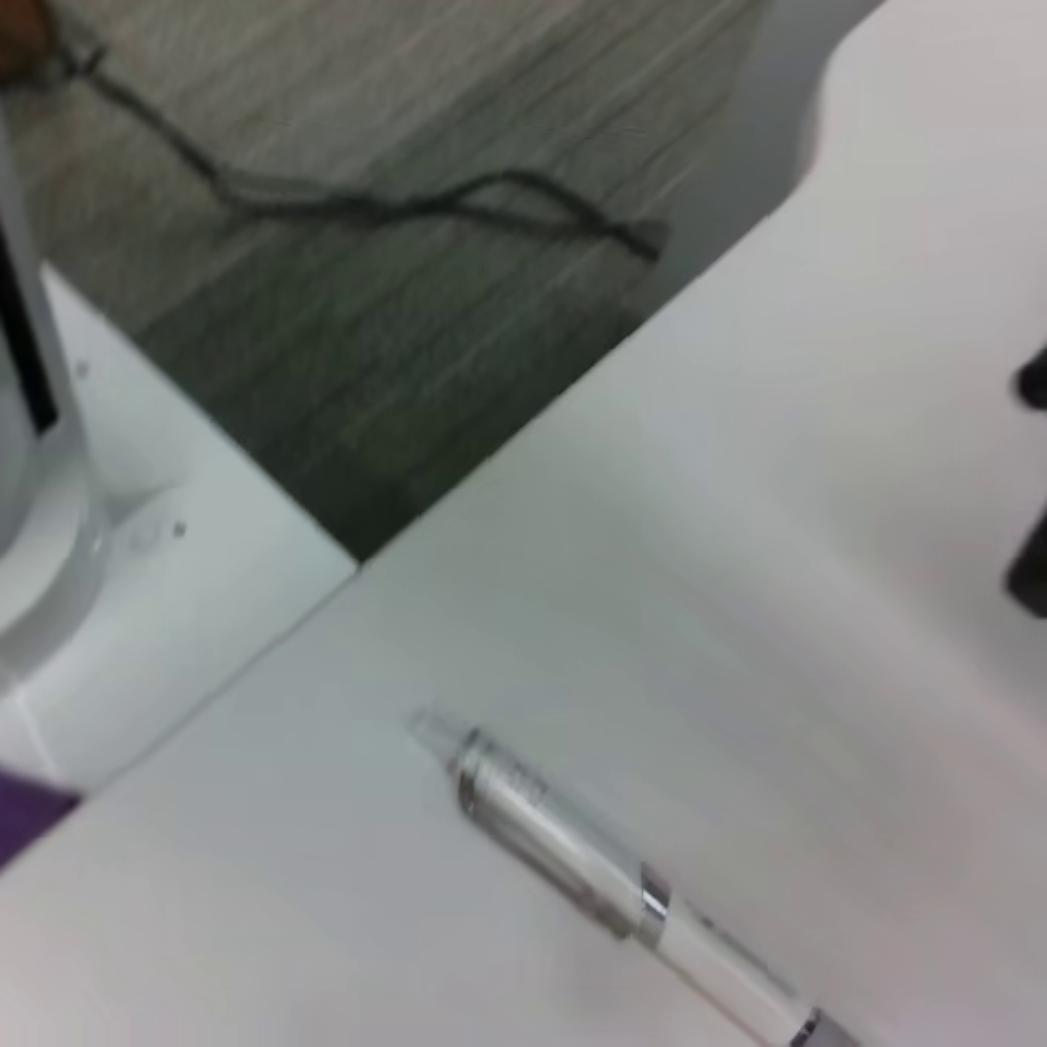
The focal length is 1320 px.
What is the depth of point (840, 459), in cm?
31.6
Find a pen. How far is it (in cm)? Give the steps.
Pixel: (507, 797)
Endpoints: (602, 924), (649, 866)
Span in the image = sqrt((649 - 602)^2 + (924 - 866)^2) = 75 px
Real span ≈ 1.5 cm
Distance = focal length * real span / span in the image = 1320 * 1.5 / 75 = 26.4 cm
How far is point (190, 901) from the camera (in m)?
0.26
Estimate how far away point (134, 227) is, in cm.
126.4
